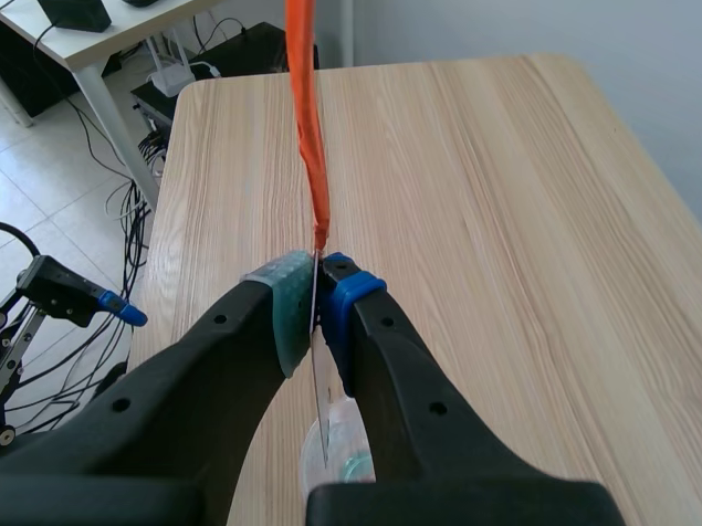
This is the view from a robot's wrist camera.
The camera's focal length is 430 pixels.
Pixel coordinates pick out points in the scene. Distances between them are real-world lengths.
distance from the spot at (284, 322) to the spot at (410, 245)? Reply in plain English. Approximately 36.4cm.
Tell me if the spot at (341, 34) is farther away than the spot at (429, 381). Yes
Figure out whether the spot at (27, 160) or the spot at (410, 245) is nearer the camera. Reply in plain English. Pretty sure it's the spot at (410, 245).
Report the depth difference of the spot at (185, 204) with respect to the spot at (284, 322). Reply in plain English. By about 39.6cm.
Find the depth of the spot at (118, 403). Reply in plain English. Roughly 6.5cm.
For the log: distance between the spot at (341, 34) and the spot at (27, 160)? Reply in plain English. 136.0cm
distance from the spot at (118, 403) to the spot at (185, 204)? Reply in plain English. The distance is about 47.4cm.
